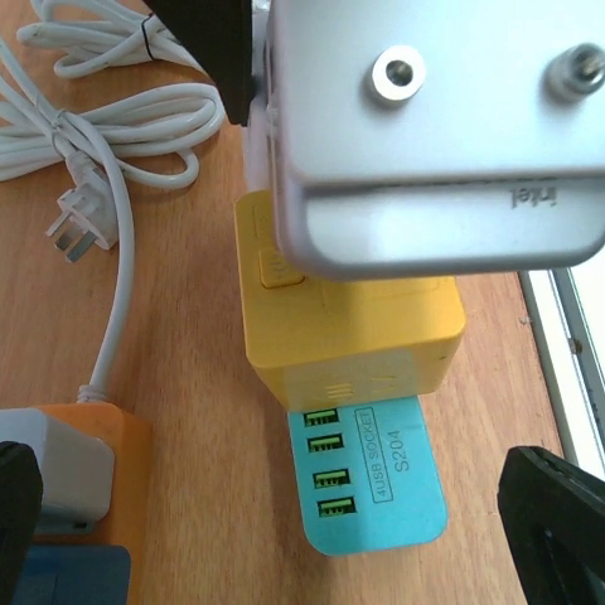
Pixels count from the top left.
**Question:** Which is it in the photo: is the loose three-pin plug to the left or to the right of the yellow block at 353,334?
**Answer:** left

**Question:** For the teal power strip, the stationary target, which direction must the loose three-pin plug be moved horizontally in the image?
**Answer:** right

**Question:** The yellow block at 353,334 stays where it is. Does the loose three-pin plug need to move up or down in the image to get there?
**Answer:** down

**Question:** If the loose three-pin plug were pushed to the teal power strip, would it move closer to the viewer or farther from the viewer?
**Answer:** closer

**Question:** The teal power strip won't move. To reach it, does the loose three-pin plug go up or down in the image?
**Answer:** down

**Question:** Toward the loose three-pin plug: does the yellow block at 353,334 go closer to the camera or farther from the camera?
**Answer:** farther

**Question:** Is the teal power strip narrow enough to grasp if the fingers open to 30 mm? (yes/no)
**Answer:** no

